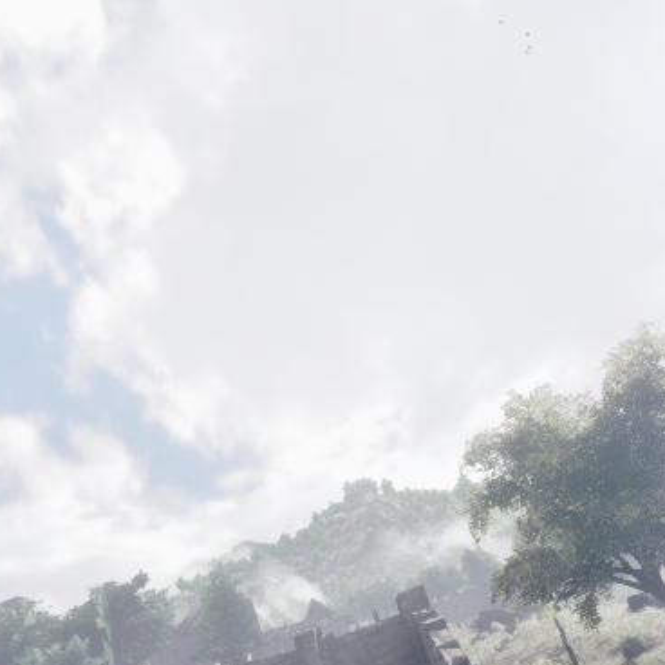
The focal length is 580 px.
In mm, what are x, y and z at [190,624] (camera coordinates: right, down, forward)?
(-17755, 37957, 74401)

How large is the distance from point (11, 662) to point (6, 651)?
115 cm

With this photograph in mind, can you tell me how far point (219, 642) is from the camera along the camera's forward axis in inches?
1574

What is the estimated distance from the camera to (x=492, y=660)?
29540 mm

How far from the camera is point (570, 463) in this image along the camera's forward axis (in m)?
15.2

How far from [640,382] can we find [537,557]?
6.26 metres

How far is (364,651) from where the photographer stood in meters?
25.0

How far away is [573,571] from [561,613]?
18.2m

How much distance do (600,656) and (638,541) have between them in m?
10.7

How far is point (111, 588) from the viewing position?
5767cm

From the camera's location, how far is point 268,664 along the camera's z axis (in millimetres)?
24979

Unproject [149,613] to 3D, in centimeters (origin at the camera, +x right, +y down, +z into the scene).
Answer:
(-1738, 2756, 5650)

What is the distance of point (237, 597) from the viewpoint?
134ft

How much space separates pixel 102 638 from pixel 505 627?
111 feet

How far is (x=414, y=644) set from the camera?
81.0 feet

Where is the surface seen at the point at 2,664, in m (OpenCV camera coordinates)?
(-27.94, 28.81, 51.04)

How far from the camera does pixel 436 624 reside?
69.7 ft
